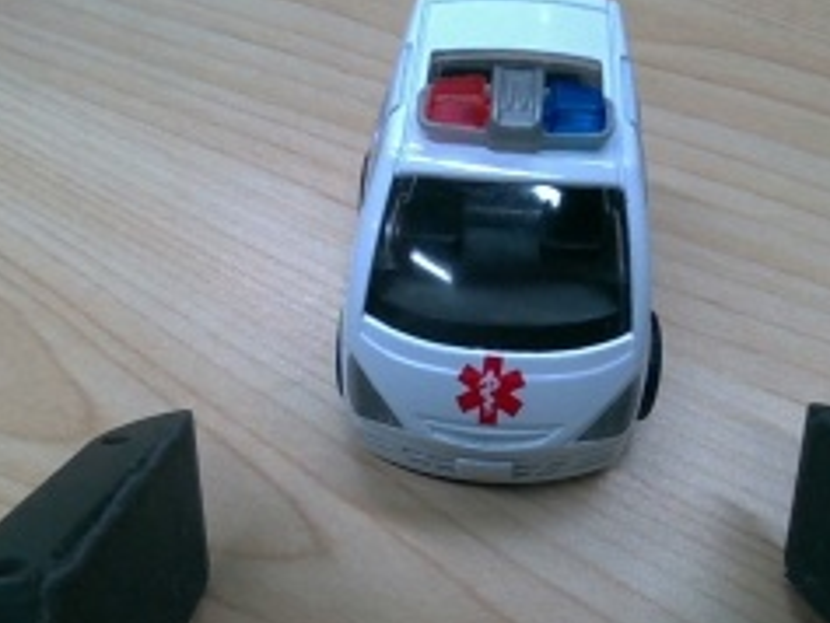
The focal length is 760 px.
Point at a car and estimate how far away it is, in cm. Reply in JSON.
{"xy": [499, 330], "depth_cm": 9.2}
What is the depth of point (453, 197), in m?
0.091
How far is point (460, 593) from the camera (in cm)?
10.2
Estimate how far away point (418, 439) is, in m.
0.098
